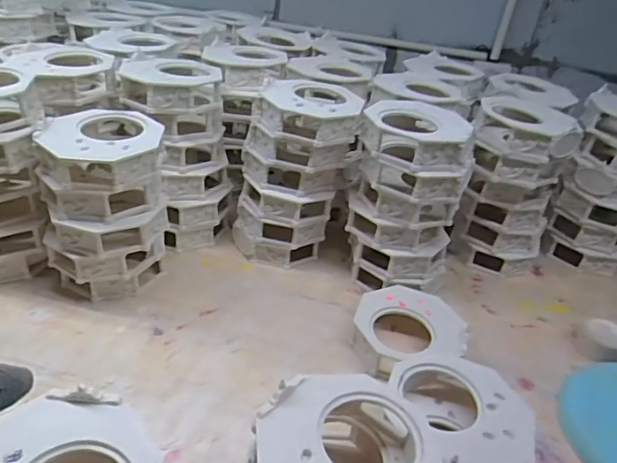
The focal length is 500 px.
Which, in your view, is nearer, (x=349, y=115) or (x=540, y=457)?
(x=540, y=457)

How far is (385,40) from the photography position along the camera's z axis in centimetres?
122.4

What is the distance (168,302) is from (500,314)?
16.01 inches

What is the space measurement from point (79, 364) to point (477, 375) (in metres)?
0.376

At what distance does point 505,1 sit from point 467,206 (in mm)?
694

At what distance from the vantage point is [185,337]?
1.723ft

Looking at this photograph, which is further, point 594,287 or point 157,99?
point 594,287

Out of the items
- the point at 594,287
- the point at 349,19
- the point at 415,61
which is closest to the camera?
the point at 594,287

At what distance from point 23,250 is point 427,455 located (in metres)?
0.480

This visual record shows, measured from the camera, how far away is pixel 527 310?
643 mm

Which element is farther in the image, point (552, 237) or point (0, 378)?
point (552, 237)

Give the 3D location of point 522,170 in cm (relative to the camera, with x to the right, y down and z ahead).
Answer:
(26.3, -7.4, 60.9)

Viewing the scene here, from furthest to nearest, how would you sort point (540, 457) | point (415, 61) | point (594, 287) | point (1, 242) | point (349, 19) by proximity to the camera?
point (349, 19), point (415, 61), point (594, 287), point (1, 242), point (540, 457)

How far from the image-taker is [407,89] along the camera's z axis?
2.155ft

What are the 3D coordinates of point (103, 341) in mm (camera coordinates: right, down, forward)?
(-212, 114, 515)

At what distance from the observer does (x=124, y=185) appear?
19.37 inches

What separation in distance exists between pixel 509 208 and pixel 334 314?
10.44 inches

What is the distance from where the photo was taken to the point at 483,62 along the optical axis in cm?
119.6

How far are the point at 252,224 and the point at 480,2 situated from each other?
85.8cm

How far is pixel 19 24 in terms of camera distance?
765mm

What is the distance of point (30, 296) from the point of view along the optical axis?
1.834ft

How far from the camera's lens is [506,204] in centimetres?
63.4

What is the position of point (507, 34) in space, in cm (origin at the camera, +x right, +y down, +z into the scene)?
(46.6, -46.1, 115.8)
